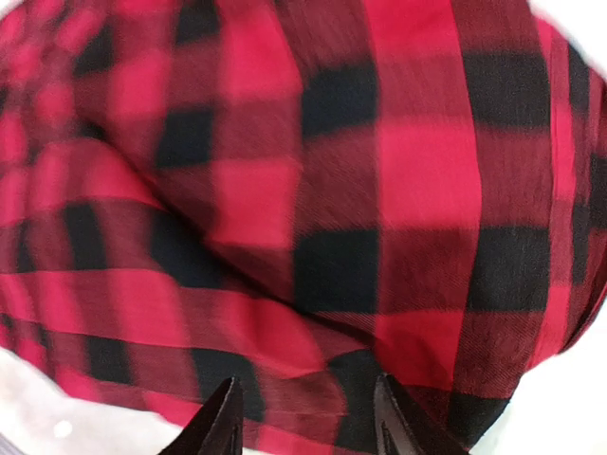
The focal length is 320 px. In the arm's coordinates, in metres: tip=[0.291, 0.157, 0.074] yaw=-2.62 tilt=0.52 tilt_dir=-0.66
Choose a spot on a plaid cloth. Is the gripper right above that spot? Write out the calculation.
Plaid cloth: pixel (304, 198)
Where the gripper would land: (328, 351)
Gap right in the picture ≈ -0.009 m
Gap up in the picture ≈ 0.067 m
Picture right, in the arm's axes = (cos(yaw), sin(yaw)) = (cos(-2.62), sin(-2.62)) = (-0.867, -0.498)
Picture up, in the arm's axes = (-sin(yaw), cos(yaw)) = (0.498, -0.867)
Move = gap right × picture right + gap up × picture up = -0.009 × (-0.867, -0.498) + 0.067 × (0.498, -0.867) = (0.041, -0.054) m
Goal = tip + move = (0.291, 0.157) + (0.041, -0.054) = (0.332, 0.103) m
Distance to move = √(0.041² + (-0.054)²) = 0.068 m
Lined up (within 0.02 m)? 0.068 ≥ 0.02, so no
